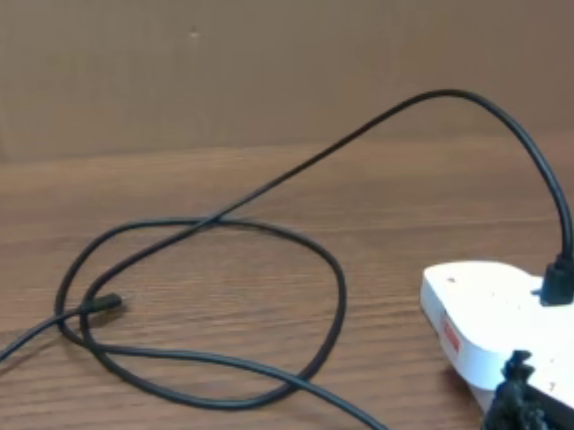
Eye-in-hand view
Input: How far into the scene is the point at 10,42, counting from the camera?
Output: roughly 21.7 inches
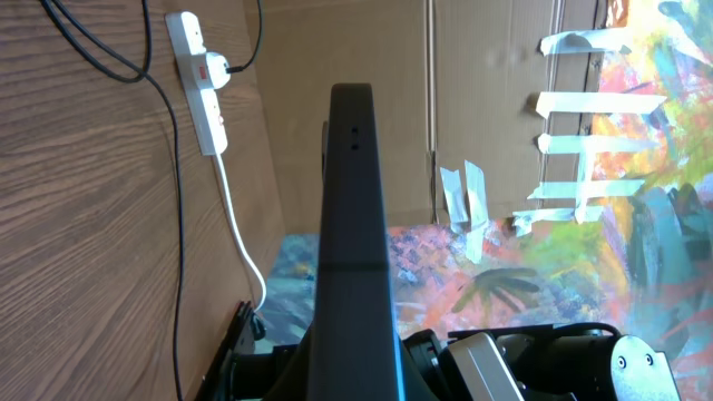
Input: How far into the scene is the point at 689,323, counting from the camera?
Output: roughly 49.1 inches
